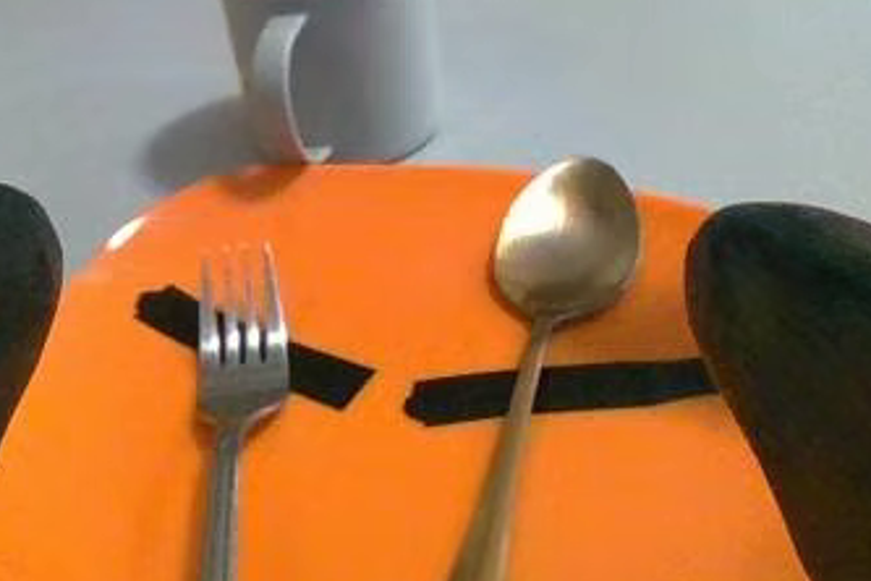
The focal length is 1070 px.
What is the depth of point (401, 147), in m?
0.404
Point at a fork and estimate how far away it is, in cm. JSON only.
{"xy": [223, 472], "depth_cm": 26.3}
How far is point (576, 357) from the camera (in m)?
0.281
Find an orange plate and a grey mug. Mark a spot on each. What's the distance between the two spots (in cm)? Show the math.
Orange plate: pixel (595, 550), depth ≈ 22.8 cm
Grey mug: pixel (336, 27), depth ≈ 37.4 cm
Difference across the image ≈ 13.6 cm
Depth difference = 37.4 - 22.8 = 14.6 cm
Straight-line distance = √(difference across the image² + depth difference²) = √(13.6² + 14.6²) = 20.0 cm
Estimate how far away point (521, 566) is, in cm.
22.9
